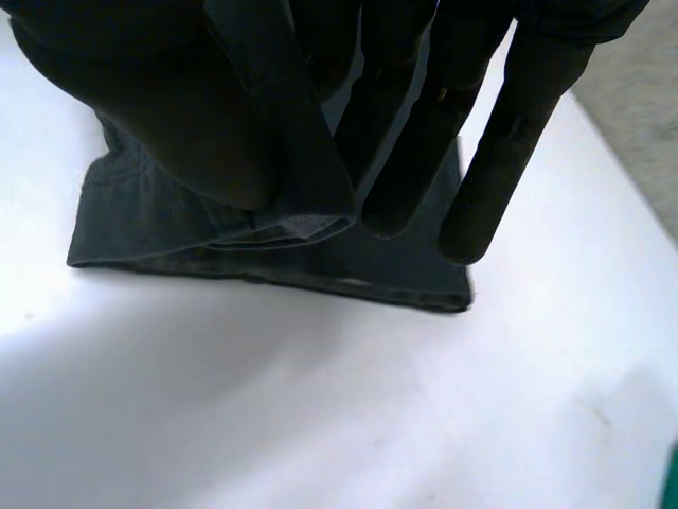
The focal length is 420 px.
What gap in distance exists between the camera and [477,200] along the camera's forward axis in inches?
4.95

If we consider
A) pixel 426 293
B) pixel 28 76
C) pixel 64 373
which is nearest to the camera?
pixel 64 373

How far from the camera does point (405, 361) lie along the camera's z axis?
268 millimetres

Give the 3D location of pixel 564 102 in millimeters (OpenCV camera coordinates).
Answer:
(334, -217, 604)

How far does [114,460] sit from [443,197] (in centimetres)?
29.3

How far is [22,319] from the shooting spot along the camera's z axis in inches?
7.18

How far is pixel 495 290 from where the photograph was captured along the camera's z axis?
0.343 metres

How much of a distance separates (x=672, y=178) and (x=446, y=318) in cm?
49.7

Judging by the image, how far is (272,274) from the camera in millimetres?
245

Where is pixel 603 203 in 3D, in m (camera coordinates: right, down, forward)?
(0.339, -0.061, 0.523)

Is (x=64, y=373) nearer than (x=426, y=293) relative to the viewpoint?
Yes

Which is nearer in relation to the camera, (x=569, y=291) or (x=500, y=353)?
(x=500, y=353)

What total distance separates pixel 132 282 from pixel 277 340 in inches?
3.19

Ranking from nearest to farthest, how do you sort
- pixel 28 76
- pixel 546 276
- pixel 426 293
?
1. pixel 28 76
2. pixel 426 293
3. pixel 546 276

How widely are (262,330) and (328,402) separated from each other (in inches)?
2.15

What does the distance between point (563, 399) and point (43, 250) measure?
365 millimetres

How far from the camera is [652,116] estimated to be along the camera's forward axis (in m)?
0.573

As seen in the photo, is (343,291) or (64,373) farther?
(343,291)

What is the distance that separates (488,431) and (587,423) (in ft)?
0.372

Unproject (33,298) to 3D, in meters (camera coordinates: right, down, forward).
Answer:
(-0.137, 0.022, 0.187)

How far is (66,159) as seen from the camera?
0.719 ft

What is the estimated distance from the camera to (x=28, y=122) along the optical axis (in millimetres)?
218

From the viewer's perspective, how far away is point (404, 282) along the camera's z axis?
0.292 m
